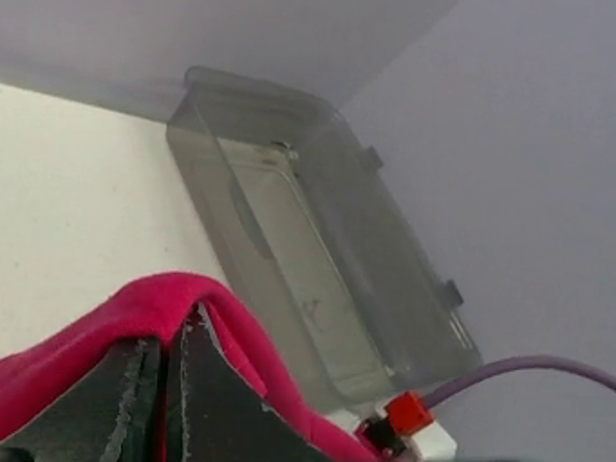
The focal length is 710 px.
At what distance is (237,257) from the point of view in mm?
739

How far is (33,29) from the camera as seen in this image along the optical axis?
2.193 ft

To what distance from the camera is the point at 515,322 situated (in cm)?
85.7

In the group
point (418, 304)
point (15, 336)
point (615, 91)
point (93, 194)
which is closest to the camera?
point (15, 336)

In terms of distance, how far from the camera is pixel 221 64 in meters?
0.84

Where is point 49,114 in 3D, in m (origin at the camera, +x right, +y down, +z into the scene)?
(-0.270, -0.121, 0.704)

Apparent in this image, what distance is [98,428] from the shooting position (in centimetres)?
8.1

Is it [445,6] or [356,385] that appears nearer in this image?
[356,385]

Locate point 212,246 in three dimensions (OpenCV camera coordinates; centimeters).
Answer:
(-10.6, 1.7, 76.9)

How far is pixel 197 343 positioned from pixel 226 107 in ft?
2.52

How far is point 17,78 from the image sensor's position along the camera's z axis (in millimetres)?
697

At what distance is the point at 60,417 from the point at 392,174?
909 millimetres

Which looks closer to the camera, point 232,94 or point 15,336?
point 15,336

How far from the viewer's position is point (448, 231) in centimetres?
91.8

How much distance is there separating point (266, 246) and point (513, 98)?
38.1 cm

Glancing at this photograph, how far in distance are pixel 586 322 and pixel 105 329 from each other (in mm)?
768

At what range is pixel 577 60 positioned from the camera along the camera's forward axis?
0.84 m

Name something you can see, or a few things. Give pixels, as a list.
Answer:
- cloth (13, 387)
